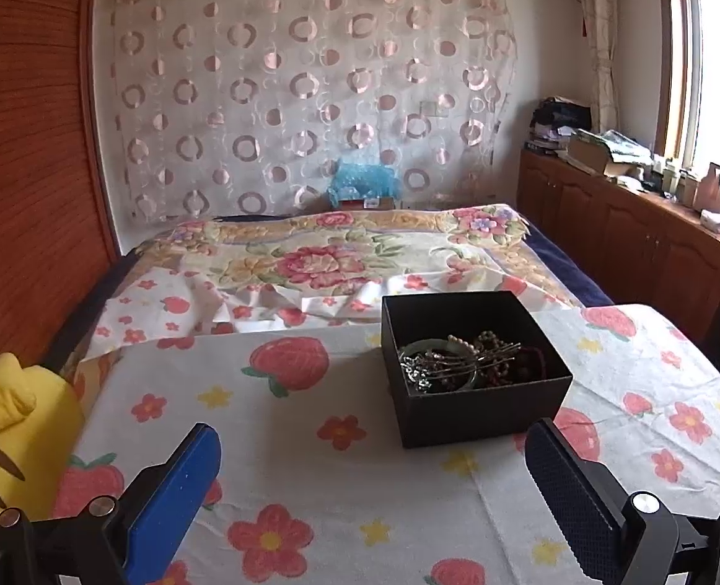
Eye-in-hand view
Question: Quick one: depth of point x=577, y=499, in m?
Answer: 0.068 metres.

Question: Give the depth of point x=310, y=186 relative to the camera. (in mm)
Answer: 2079 millimetres.

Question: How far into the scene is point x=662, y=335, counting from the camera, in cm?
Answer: Estimated at 37.1 centimetres.

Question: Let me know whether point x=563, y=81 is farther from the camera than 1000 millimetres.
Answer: yep

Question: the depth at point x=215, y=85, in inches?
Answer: The depth is 67.2 inches.

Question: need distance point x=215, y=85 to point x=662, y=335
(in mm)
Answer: It comes to 2106 millimetres.

